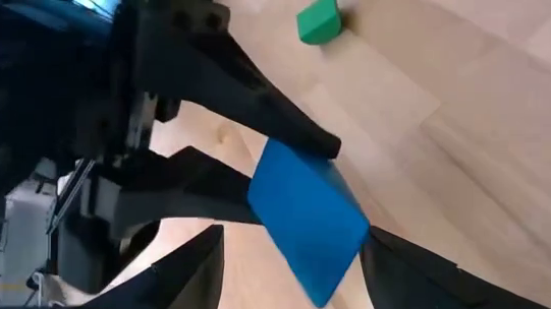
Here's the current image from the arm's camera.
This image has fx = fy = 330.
Sideways, where's the green block at (318,19) compared to the fingertips? 3.3 centimetres right
tcp to the blue block at (301,201) along the approach axis, how far 0.5 centimetres
If I want the fingers aimed exactly at the blue block at (301,201), how do I shift them without going forward? 0.2 centimetres right and 1.3 centimetres up
Give the up/down error between the gripper's forward axis and the green block at (318,19), measured in the wrist camera view. 9.3 centimetres up
